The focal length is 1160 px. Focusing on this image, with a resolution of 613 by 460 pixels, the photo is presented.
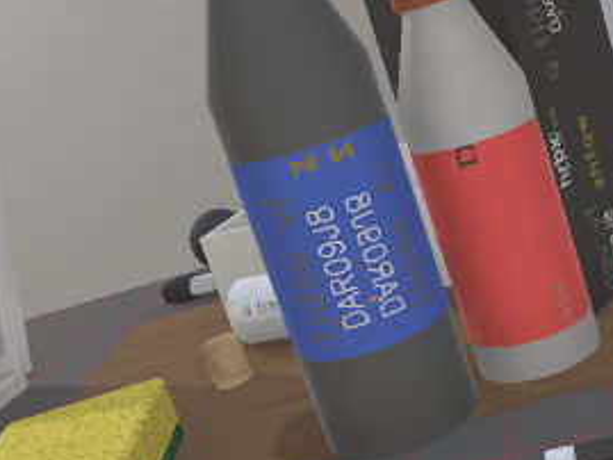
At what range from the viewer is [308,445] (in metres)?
0.45

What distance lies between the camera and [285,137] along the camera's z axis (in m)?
0.39

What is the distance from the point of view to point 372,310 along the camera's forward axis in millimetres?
402

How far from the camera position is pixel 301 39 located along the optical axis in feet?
1.27

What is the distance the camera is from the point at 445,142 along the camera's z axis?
416mm

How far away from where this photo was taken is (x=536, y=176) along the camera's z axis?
422mm

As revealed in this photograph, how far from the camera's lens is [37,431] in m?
0.49
